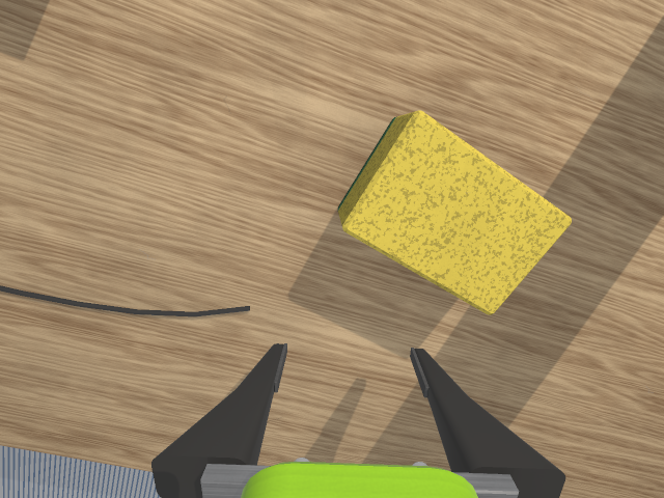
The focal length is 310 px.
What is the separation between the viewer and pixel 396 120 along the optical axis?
146mm

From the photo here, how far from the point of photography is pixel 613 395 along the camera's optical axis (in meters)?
0.23

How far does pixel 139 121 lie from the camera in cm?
15.5

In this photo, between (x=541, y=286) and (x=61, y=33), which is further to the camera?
(x=541, y=286)

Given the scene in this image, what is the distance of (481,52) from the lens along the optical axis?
0.15 meters

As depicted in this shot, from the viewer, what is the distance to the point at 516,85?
157mm

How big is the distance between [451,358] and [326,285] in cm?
10.1

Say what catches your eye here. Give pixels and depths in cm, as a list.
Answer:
- sponge [449,213]: 13.5 cm

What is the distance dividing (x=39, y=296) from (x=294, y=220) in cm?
15.3

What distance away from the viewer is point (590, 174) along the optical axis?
0.569 feet

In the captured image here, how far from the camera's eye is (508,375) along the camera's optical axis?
8.55 inches

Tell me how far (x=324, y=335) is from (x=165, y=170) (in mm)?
132

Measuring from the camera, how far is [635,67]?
0.513ft

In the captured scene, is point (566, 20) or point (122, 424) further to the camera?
point (122, 424)

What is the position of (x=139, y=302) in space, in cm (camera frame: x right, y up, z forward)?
(-11.5, -3.2, 18.7)

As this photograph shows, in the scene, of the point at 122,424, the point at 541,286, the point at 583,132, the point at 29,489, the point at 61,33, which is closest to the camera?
the point at 61,33

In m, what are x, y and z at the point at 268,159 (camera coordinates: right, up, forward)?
(-0.033, 0.047, 0.163)

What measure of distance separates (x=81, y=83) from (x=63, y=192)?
0.183 feet
